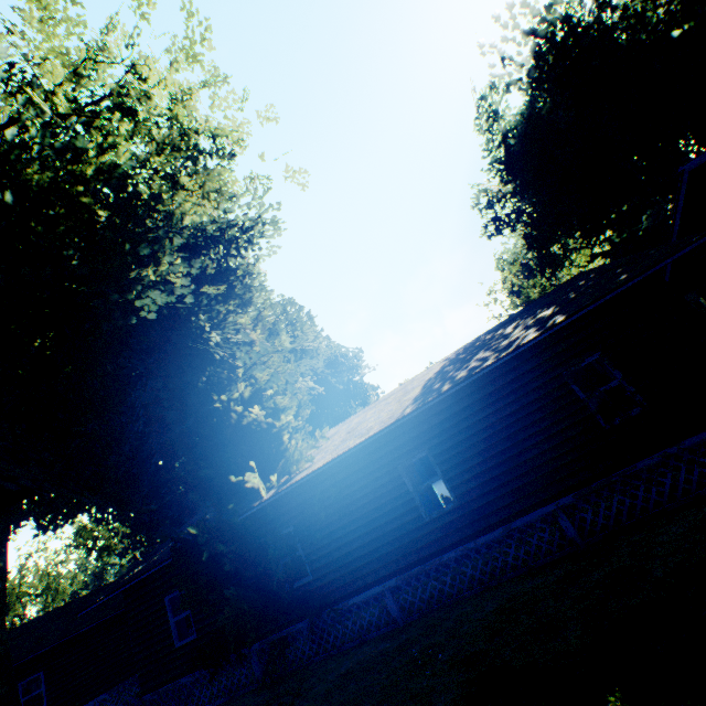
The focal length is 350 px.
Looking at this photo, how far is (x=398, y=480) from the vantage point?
1007 cm

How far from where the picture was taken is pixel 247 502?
11664mm

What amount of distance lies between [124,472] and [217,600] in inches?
211

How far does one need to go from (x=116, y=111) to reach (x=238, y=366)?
807cm

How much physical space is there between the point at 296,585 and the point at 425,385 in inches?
286

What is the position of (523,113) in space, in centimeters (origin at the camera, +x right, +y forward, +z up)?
(1225, 2538, 1725)

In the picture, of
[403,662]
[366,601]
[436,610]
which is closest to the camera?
[403,662]

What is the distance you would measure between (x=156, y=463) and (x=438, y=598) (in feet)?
39.4

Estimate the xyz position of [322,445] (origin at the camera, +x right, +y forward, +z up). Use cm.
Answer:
(-115, 1341, -350)

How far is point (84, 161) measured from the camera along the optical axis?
721 cm

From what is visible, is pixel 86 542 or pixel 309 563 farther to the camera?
pixel 86 542

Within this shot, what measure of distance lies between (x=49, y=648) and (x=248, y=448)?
18.4 metres

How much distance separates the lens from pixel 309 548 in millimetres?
10766

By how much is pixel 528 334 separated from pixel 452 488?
446 centimetres

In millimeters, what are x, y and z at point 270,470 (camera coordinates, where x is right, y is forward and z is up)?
(-2979, 12797, -4259)

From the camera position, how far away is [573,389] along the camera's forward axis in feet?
28.8

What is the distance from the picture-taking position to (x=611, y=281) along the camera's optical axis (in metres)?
8.43

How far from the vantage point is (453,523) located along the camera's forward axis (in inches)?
366

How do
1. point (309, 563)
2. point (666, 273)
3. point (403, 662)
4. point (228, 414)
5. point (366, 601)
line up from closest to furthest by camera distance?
point (403, 662), point (366, 601), point (309, 563), point (228, 414), point (666, 273)

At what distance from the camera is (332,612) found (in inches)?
401

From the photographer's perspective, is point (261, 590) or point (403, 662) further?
point (261, 590)

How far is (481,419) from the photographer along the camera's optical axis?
949 cm

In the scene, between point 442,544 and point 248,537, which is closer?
point 442,544
